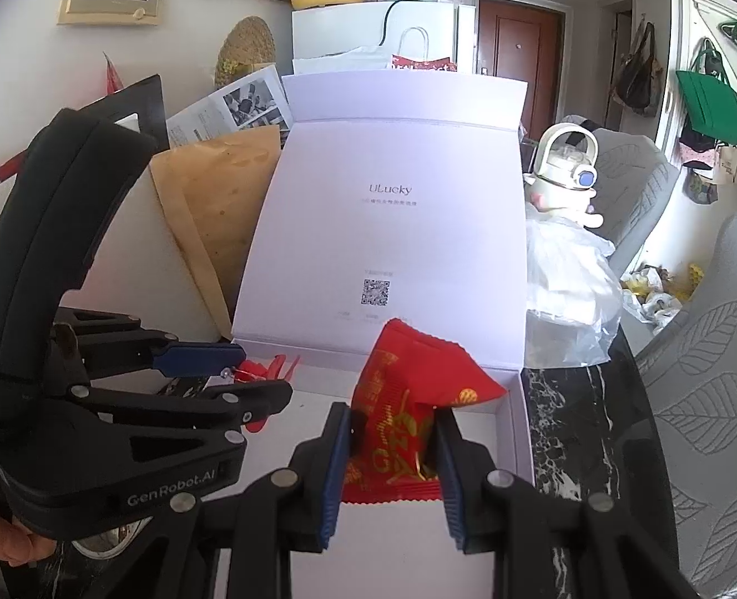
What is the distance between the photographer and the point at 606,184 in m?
0.488

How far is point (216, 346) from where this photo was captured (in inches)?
6.76

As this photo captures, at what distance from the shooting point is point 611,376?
275mm

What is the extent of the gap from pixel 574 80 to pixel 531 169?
3.358 meters

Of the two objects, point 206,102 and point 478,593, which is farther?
point 206,102

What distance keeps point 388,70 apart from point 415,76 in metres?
0.025

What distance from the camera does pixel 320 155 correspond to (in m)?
0.293

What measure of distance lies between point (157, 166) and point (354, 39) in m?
0.783

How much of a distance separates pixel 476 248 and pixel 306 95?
21.7 cm

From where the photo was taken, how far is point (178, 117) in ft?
1.205

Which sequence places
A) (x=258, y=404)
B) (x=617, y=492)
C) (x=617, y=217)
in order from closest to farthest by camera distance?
(x=258, y=404)
(x=617, y=492)
(x=617, y=217)

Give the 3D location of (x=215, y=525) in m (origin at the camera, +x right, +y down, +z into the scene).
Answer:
(-0.036, 0.050, 0.059)

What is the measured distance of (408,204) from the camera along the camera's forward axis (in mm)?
265

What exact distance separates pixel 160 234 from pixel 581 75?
11.818 ft

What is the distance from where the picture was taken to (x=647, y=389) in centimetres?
33.0

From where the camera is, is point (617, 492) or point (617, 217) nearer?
point (617, 492)

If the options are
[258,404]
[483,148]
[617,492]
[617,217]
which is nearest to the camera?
[258,404]

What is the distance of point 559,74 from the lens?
261.8cm

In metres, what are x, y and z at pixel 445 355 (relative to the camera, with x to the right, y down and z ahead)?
(0.026, 0.019, 0.111)

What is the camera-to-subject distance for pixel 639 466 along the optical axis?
197 mm

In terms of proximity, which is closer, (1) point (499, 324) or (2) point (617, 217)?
(1) point (499, 324)

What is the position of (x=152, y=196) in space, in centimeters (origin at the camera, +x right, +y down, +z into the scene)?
(-19.9, -9.7, 25.8)

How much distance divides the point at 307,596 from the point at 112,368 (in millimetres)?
175
